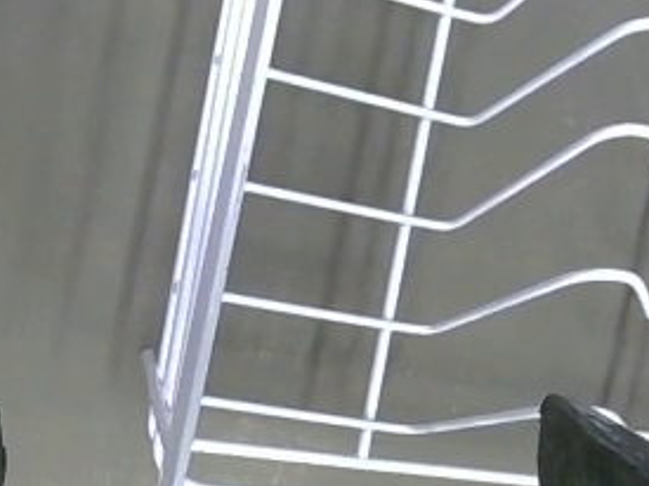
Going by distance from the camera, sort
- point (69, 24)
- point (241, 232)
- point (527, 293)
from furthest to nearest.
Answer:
point (527, 293), point (241, 232), point (69, 24)

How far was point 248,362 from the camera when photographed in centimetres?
27.6

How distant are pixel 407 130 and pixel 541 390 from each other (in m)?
0.10

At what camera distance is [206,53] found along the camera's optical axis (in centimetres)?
26.4

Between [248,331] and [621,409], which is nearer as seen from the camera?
[248,331]

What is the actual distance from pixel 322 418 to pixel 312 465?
16mm

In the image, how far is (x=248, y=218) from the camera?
0.27 meters

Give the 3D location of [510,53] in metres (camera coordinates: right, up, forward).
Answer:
(0.058, 0.059, 0.298)

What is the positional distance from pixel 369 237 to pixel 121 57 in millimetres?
91

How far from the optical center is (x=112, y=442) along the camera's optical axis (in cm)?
26.3

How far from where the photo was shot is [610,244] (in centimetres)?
31.7

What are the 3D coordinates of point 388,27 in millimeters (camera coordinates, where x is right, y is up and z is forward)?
(19, 64, 283)

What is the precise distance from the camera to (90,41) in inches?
9.94

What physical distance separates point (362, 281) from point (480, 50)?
0.265 ft

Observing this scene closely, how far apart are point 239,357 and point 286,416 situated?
0.079ft

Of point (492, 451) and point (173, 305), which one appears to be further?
point (492, 451)

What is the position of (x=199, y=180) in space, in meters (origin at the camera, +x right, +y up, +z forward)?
(-0.035, 0.017, 0.259)

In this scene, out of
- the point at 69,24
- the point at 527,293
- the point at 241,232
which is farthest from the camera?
the point at 527,293

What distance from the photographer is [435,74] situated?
0.944 feet

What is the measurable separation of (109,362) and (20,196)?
53 millimetres

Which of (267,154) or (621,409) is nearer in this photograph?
(267,154)

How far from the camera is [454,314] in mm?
300

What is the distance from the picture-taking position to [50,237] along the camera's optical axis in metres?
0.25
